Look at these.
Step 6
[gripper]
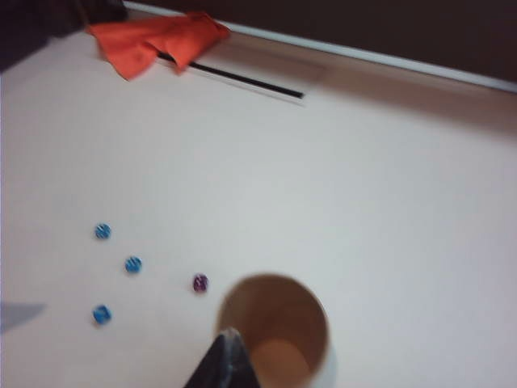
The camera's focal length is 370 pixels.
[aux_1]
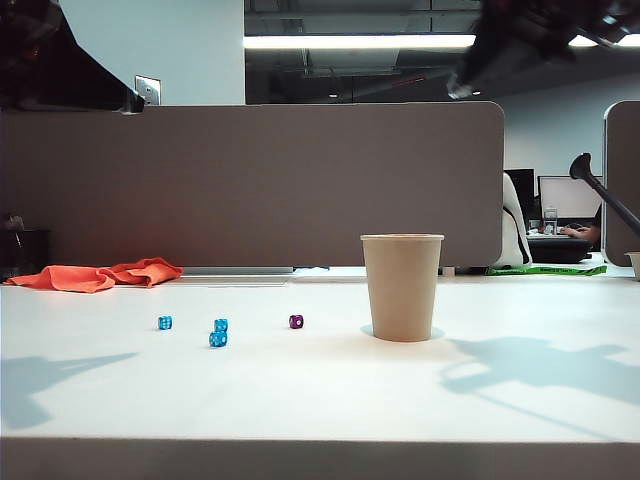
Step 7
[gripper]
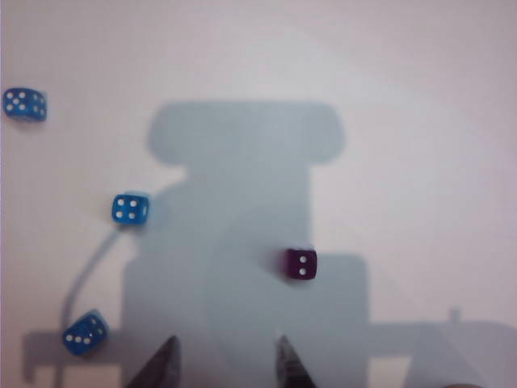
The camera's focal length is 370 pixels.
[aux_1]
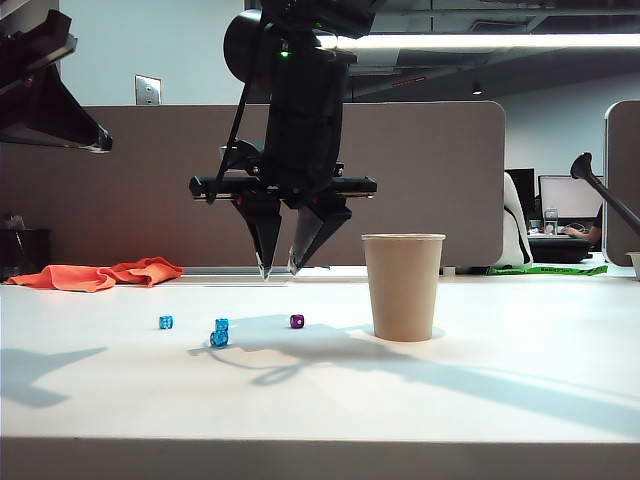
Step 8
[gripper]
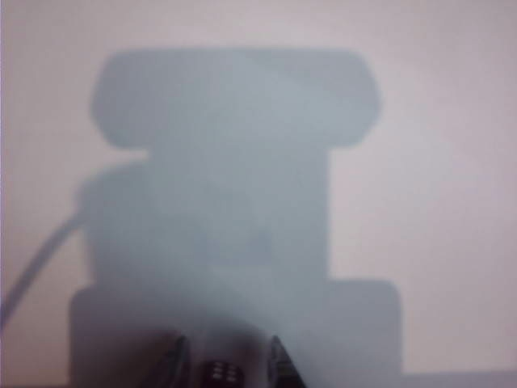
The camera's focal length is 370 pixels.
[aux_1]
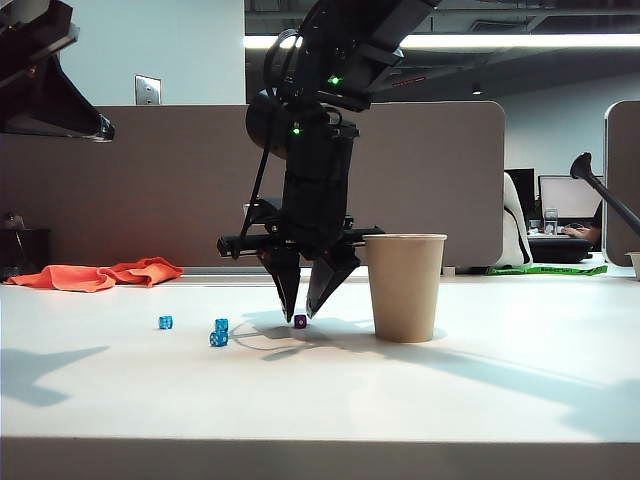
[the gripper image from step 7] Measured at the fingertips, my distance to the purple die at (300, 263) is 5.8 cm.
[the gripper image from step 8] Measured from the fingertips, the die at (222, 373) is 1.3 cm away.
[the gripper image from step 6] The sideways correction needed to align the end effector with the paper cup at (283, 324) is 2.2 cm to the right.
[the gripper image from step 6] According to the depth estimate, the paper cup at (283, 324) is 29.2 cm from the camera.
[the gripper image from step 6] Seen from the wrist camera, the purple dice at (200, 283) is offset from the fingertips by 5.4 cm to the left.
